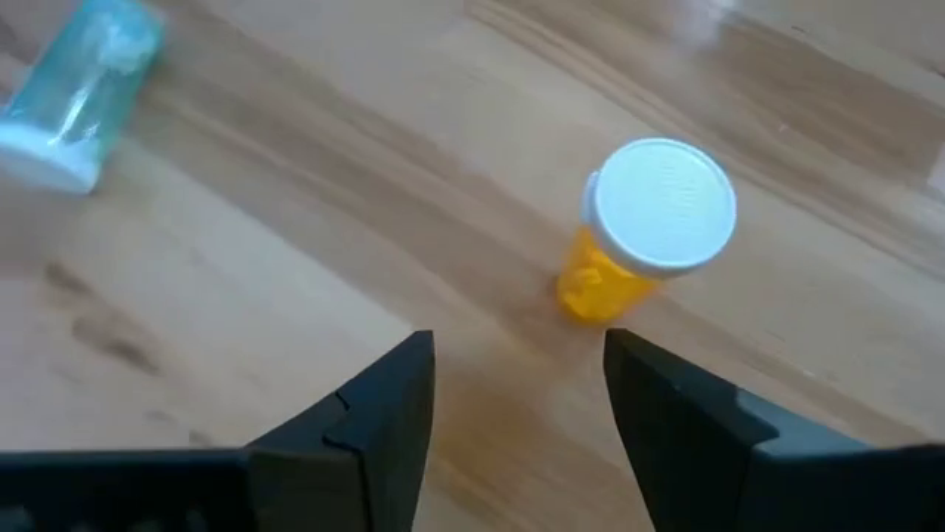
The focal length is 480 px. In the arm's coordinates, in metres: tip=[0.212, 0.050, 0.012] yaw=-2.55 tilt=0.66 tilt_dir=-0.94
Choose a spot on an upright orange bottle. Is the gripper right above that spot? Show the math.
Upright orange bottle: at (638, 235)
Spot straight below the gripper: (522, 360)
Offset right in the image ≈ 0.018 m
Offset up in the image ≈ 0.014 m
Image right, in the arm's axes = (cos(yaw), sin(yaw)) = (cos(-2.55), sin(-2.55)) = (-0.830, -0.558)
Image up, in the arm's axes = (-sin(yaw), cos(yaw)) = (0.558, -0.830)
Move = offset right · image right + offset up · image up = 0.018 · (-0.830, -0.558) + 0.014 · (0.558, -0.830) = (-0.007, -0.022) m
New position = tip + move = (0.212, 0.050) + (-0.007, -0.022) = (0.205, 0.028) m
Length of the move = √((-0.007)² + (-0.022)²) = 0.023 m
Lined up (within 0.02 m)? 0.023 ≥ 0.02, so no
